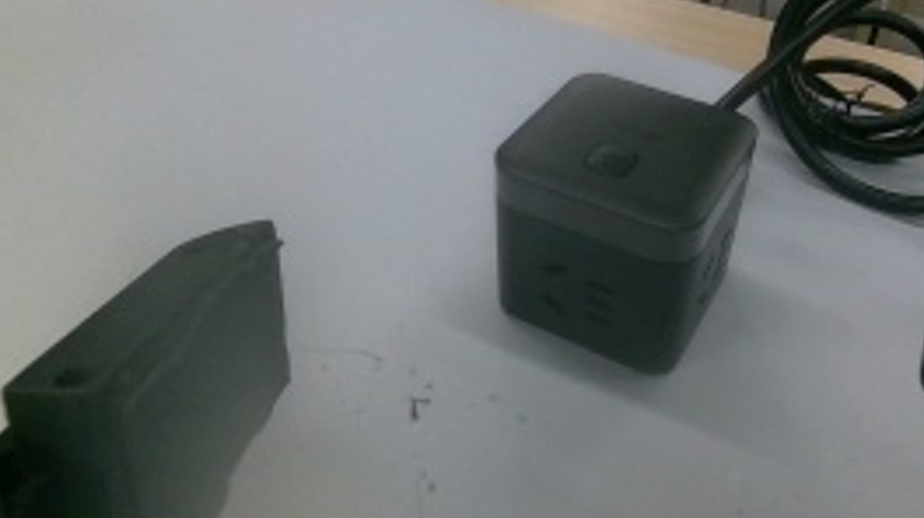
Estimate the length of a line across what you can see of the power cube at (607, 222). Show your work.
Real size ≈ 7.7 cm
Opposite edges: (573, 341), (647, 89)
Apparent size = √((647 − 573)² + (341 − 89)²) = 263 px
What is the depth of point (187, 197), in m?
0.280
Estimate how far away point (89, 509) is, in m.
0.061
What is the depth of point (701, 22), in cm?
43.8
